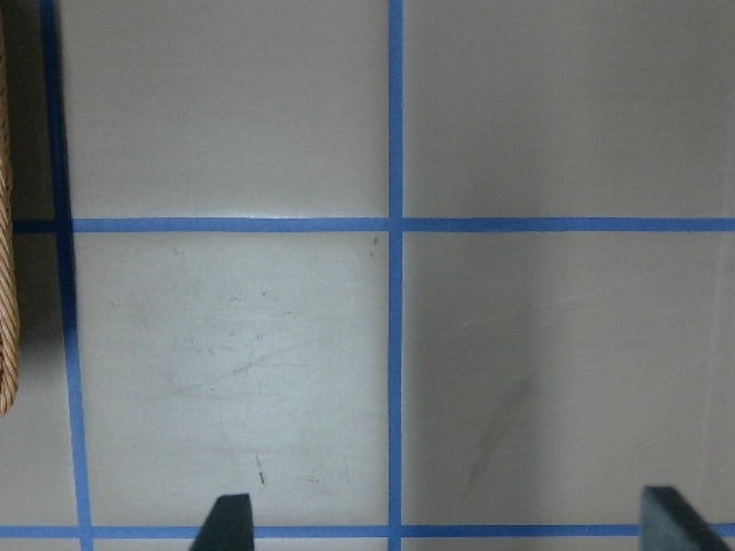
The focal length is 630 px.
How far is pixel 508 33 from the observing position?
0.427 meters

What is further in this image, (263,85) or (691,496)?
(691,496)

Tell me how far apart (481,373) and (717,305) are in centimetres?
17.9

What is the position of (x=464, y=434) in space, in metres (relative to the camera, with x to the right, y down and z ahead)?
(0.073, 0.120, 0.474)

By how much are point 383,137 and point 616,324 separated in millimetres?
217

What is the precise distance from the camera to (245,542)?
141mm

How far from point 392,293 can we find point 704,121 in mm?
249

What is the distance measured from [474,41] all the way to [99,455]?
409 millimetres

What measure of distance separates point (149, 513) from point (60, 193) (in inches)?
9.81

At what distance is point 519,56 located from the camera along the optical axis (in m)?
0.429

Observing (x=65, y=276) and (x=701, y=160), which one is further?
(x=65, y=276)

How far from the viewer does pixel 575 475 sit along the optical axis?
1.563ft

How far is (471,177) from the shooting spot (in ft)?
1.456

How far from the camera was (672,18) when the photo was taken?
1.381 ft

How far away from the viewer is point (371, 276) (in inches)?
18.03

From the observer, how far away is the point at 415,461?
479 millimetres

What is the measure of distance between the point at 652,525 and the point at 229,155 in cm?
37.7

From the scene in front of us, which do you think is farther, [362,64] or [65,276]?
[65,276]

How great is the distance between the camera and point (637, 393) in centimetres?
46.4

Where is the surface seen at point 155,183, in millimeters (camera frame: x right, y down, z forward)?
(-149, -65, 453)

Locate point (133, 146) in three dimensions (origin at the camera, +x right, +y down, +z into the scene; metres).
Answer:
(-0.163, -0.090, 0.450)
